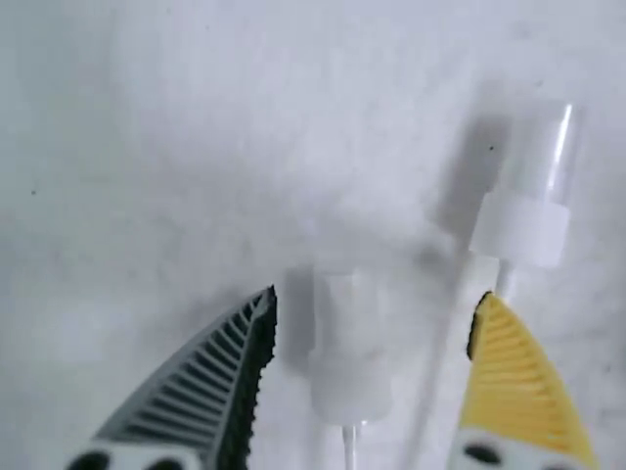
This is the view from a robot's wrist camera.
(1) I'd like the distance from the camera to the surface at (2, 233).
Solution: Approximately 13.2 cm.
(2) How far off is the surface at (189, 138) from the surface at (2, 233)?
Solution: 6.3 cm or so.
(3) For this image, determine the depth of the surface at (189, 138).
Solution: That's 13.0 cm.
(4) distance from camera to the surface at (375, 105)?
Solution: 12.8 cm or so.
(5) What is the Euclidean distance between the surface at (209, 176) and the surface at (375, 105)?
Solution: I'd say 5.3 cm.
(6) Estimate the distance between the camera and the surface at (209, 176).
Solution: It's 13.1 cm away.
